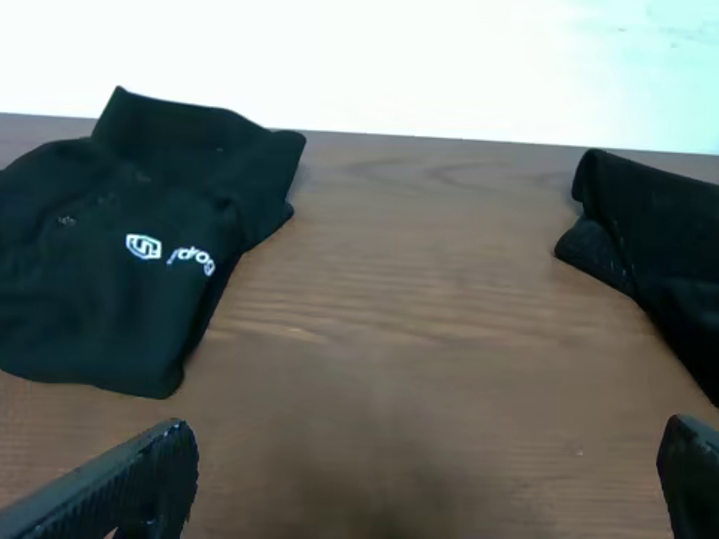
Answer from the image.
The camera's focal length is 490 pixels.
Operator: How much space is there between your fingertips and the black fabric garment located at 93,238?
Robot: 321 mm
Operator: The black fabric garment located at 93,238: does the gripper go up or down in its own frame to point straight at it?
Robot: down
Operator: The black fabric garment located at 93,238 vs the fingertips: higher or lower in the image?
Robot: higher
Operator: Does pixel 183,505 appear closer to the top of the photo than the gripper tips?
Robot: no
